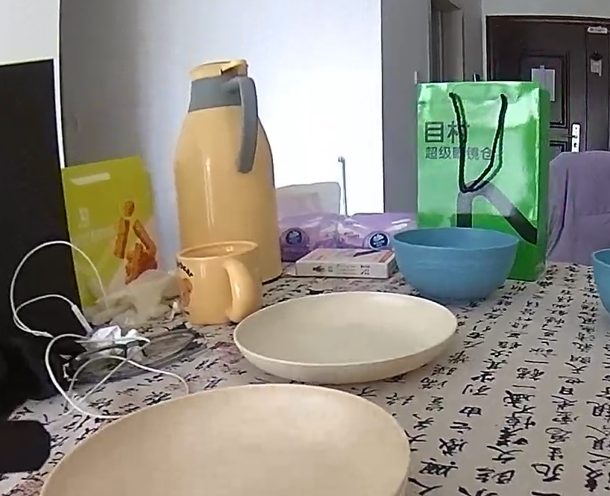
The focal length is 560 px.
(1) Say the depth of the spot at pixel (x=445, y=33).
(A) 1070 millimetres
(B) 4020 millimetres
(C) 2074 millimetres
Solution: B
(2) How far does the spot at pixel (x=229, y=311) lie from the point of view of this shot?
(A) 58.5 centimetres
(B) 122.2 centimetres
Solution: A
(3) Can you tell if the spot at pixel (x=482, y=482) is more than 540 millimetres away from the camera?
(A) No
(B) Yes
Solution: A
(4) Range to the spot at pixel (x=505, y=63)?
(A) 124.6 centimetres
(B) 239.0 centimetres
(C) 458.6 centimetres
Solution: C
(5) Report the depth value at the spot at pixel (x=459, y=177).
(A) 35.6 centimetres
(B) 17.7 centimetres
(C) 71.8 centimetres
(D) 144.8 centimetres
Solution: C
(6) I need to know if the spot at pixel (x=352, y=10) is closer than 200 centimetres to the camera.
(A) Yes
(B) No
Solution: B
